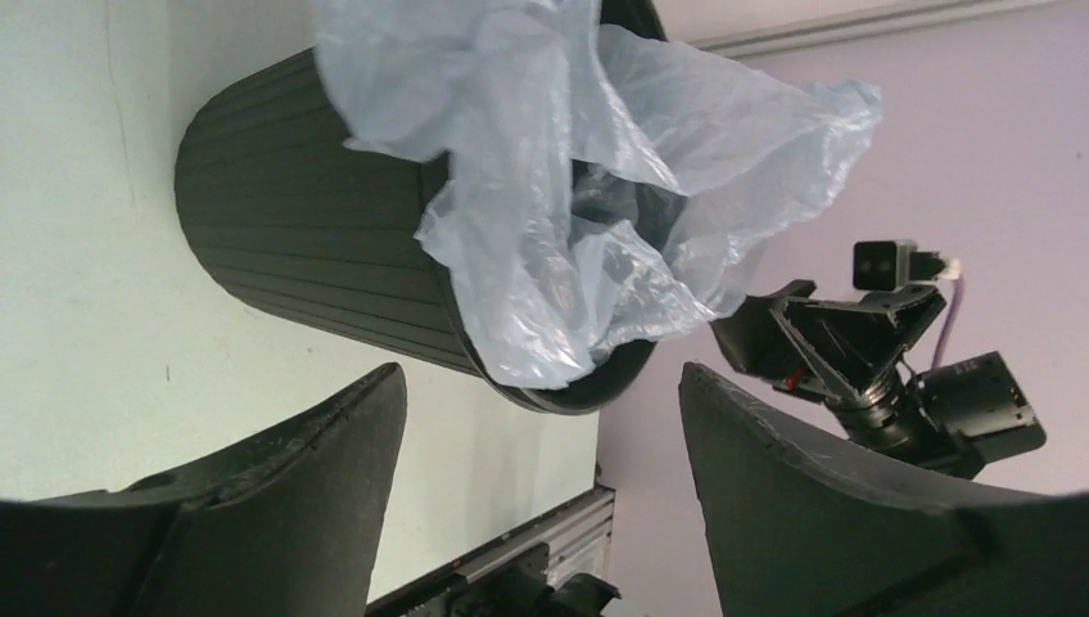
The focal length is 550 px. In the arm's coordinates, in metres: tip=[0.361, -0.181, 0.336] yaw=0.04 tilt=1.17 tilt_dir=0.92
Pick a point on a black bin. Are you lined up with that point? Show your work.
Black bin: at (301, 208)
Going straight down, the gripper lands at: (94, 315)
Error right in the picture ~ 0.036 m
Error up in the picture ~ 0.057 m
Picture right, in the arm's axes = (cos(yaw), sin(yaw)) = (cos(0.04), sin(0.04)) = (0.999, 0.040)
Picture up, in the arm's axes = (-sin(yaw), cos(yaw)) = (-0.040, 0.999)
Move = error right * picture right + error up * picture up = 0.036 * (0.999, 0.040) + 0.057 * (-0.040, 0.999) = (0.034, 0.058) m
Target = tip + move = (0.361, -0.181) + (0.034, 0.058) = (0.395, -0.123) m
Length of the move = sqrt(0.034**2 + 0.058**2) = 0.067 m
Lined up (within 0.02 m)? 0.067 >= 0.02, so no
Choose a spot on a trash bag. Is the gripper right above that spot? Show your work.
Trash bag: at (655, 228)
Going straight down, the gripper lands at: (94, 315)
Error right in the picture ~ 0.194 m
Error up in the picture ~ 0.050 m
Picture right, in the arm's axes = (cos(yaw), sin(yaw)) = (cos(0.04), sin(0.04)) = (0.999, 0.040)
Picture up, in the arm's axes = (-sin(yaw), cos(yaw)) = (-0.040, 0.999)
Move = error right * picture right + error up * picture up = 0.194 * (0.999, 0.040) + 0.050 * (-0.040, 0.999) = (0.192, 0.058) m
Target = tip + move = (0.361, -0.181) + (0.192, 0.058) = (0.553, -0.123) m
Length of the move = sqrt(0.192**2 + 0.058**2) = 0.201 m
Lined up (within 0.02 m)? 0.201 >= 0.02, so no
